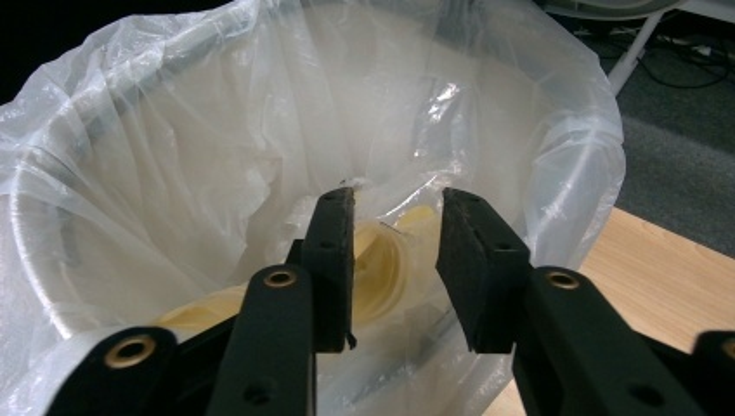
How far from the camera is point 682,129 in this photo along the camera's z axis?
127.3 centimetres

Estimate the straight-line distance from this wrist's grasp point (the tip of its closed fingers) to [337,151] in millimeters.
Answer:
160

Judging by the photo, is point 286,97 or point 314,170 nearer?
point 286,97

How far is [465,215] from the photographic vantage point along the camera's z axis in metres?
0.09

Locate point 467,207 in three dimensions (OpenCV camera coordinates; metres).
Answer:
(0.025, 0.000, 0.095)

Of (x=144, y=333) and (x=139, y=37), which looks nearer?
(x=144, y=333)

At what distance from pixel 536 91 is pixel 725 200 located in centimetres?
137.0

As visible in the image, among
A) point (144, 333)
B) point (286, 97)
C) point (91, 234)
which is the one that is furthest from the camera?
point (286, 97)

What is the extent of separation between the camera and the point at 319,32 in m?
0.22

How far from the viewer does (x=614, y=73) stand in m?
1.39

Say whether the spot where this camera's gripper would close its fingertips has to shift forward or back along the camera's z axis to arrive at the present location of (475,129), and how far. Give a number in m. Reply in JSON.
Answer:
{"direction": "forward", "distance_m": 0.090}

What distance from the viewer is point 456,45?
191 mm

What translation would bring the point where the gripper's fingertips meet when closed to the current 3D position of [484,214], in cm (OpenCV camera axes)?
(2.0, -0.5, -2.1)

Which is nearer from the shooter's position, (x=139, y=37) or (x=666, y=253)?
(x=139, y=37)

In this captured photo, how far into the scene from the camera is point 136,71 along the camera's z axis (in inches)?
6.77

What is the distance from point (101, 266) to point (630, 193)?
1343mm

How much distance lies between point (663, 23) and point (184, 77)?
197.6cm

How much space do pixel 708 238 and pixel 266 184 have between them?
4.208 feet

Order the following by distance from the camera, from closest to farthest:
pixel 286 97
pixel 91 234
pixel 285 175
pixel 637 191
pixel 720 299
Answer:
pixel 91 234 → pixel 286 97 → pixel 285 175 → pixel 720 299 → pixel 637 191

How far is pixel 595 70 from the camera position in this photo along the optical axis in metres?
0.15

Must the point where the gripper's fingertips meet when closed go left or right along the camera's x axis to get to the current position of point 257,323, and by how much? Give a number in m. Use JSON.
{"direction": "left", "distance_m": 0.026}

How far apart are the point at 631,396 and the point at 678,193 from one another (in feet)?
4.62

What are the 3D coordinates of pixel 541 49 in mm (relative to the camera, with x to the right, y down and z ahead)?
(73, -66, 157)

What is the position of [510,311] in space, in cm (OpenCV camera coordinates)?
(2.9, 2.1, 7.7)

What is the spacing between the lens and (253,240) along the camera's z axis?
10.36 inches

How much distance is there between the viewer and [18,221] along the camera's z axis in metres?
0.12

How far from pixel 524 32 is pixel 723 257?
0.35m
